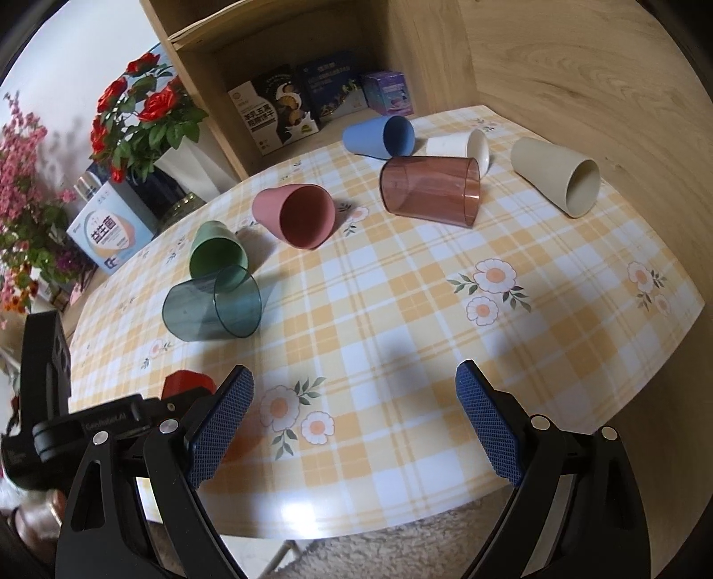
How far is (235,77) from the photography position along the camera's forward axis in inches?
22.02

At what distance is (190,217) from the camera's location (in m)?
0.524

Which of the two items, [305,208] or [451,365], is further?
[305,208]

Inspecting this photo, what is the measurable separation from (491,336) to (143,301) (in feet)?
1.693

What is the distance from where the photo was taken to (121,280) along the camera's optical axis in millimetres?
501

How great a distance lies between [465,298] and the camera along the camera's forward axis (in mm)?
213

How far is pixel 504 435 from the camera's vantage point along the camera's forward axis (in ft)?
0.225

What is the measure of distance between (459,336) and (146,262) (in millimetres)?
618

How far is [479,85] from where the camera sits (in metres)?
0.416

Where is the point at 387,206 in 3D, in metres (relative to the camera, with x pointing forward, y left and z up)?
(0.280, -0.037, 0.095)

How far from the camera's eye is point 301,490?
0.527 ft

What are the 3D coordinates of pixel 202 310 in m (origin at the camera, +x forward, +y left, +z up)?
(0.219, 0.133, -0.013)

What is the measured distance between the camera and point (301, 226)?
0.314 metres

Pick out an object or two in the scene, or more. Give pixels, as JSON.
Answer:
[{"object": "wooden shelf", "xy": [276, 26]}]

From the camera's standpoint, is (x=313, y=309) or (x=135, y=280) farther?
(x=135, y=280)

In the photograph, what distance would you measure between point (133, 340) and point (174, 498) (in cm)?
42.4

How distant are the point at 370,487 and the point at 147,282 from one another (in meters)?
0.514

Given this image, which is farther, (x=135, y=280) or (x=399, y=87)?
(x=399, y=87)
